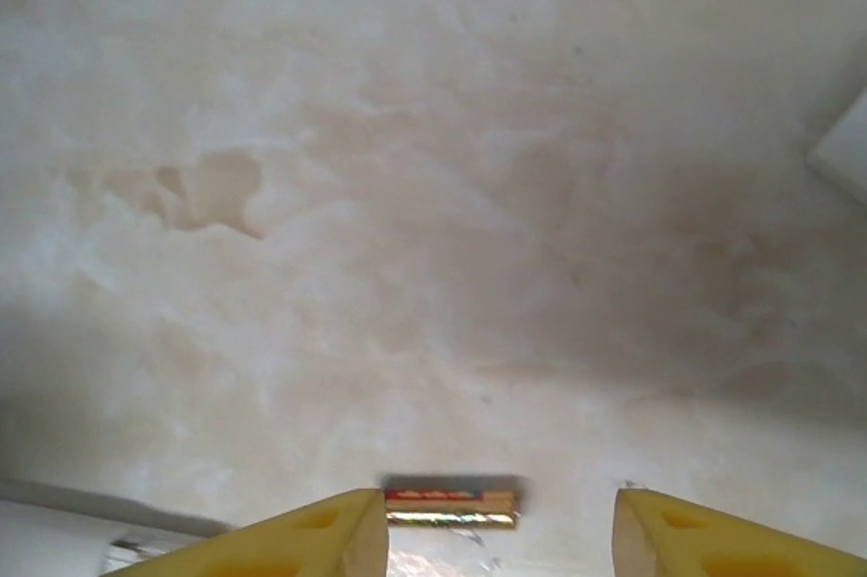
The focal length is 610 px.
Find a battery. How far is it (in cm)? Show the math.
Location: (450, 501)
Edges: (451, 528), (452, 491)
Size in pixels = √((452 - 451)² + (528 - 491)²) = 37 px
Real size ≈ 1.0 cm
Depth = focal length · real size / size in pixels = 610 · 1.0 / 37 = 16.5 cm
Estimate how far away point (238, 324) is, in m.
0.19
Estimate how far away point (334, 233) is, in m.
0.18
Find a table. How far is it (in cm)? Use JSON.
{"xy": [466, 143], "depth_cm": 17.5}
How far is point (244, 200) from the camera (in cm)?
19.2
